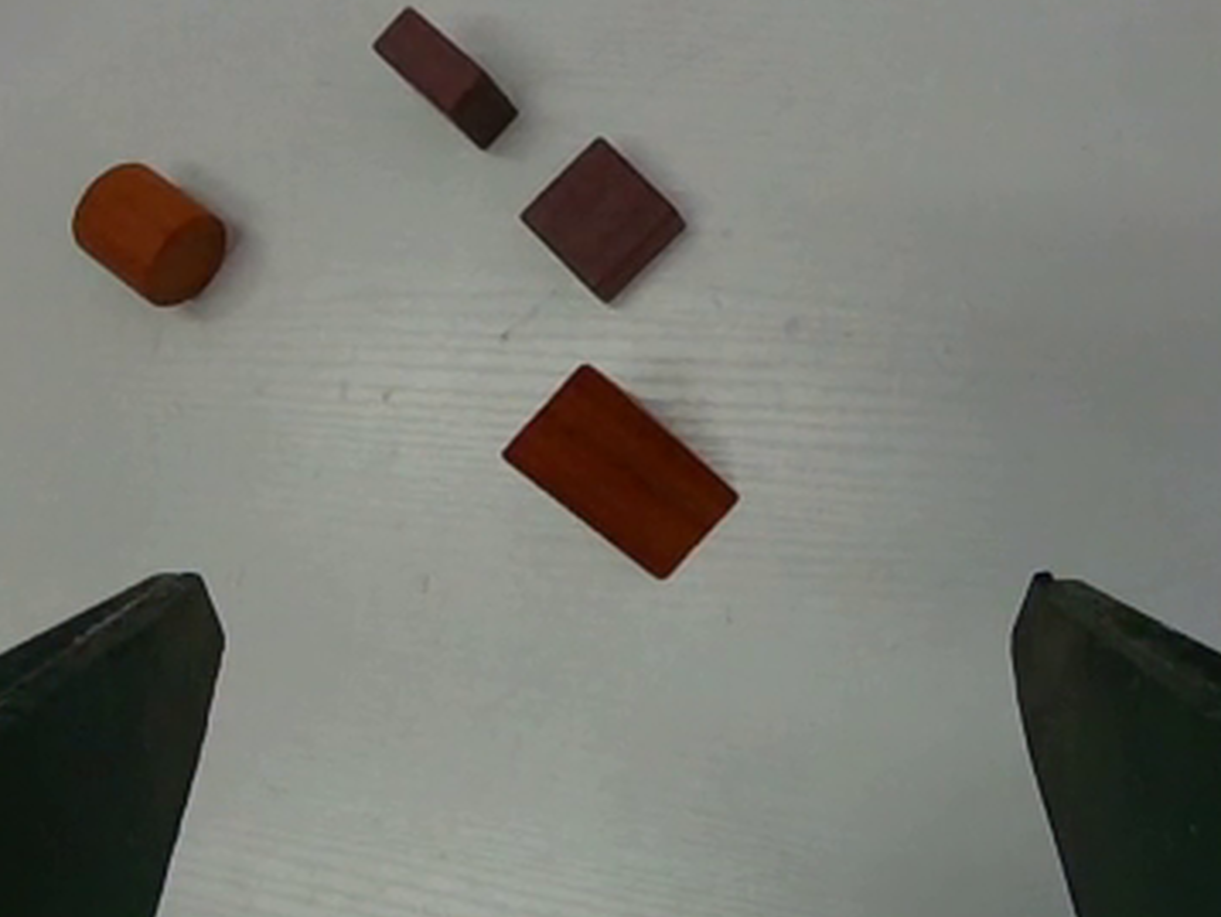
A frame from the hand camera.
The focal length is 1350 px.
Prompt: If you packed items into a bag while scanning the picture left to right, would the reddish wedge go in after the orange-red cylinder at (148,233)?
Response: Yes.

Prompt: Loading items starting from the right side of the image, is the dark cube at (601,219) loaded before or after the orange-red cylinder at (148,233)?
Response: Before.

